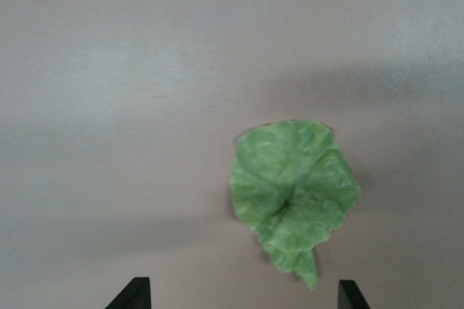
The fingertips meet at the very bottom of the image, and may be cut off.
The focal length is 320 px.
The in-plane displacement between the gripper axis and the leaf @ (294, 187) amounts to three centimetres to the right and four centimetres up.
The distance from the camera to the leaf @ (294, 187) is twenty-seven centimetres.
